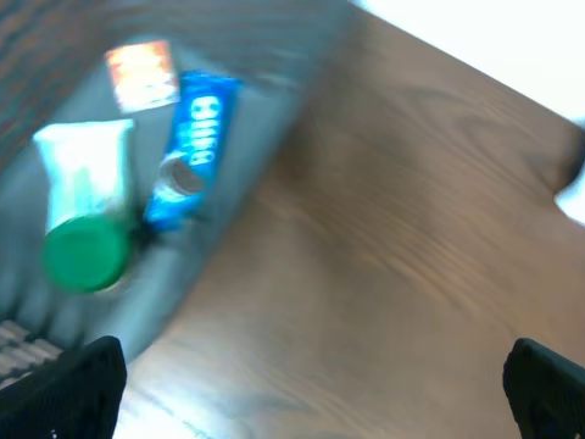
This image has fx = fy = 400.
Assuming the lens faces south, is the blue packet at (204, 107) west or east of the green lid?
West.
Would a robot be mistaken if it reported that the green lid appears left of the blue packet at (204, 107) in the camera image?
No.
